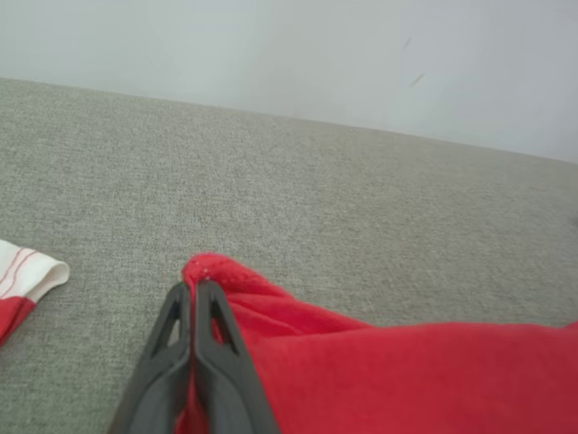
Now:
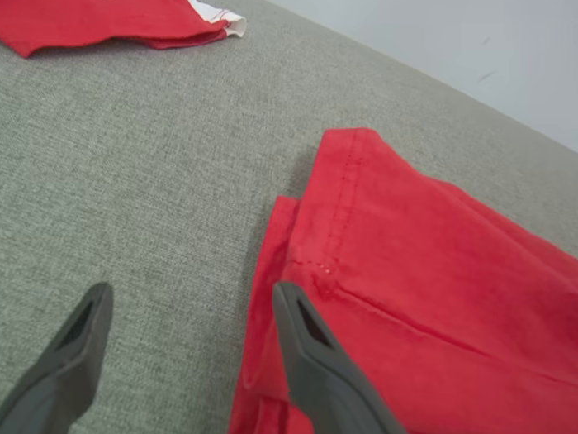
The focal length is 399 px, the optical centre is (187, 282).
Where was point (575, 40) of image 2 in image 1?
[499, 19]
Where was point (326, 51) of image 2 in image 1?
[217, 211]
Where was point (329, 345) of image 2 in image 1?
on the gripper
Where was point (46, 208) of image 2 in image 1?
out of view
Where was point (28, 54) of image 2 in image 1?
out of view
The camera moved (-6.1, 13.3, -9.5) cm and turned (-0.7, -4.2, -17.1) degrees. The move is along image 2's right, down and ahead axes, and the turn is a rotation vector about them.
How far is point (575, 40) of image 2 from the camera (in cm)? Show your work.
In image 1: (499, 19)
Lens distortion: too large to triangulate
Depth by eye ≈ 45.5 cm
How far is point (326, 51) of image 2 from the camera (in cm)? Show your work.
In image 1: (217, 211)
Lens distortion: small
Corrected for the turn = (217, 211) rotated by (0.7, 4.2, 17.1) degrees = (267, 222)
Disparity in y = 222 − 51 = 171 px
Pixels from centre = 222 − 282 = -60 px
Depth = (focal length × move down − pixels from centre × move ahead) / disparity = (399 × 13.3 − (-60) × (-9.5)) / 171 = (5306.7 − 570) / 171 = 4736.7 / 171 = 27.7 cm
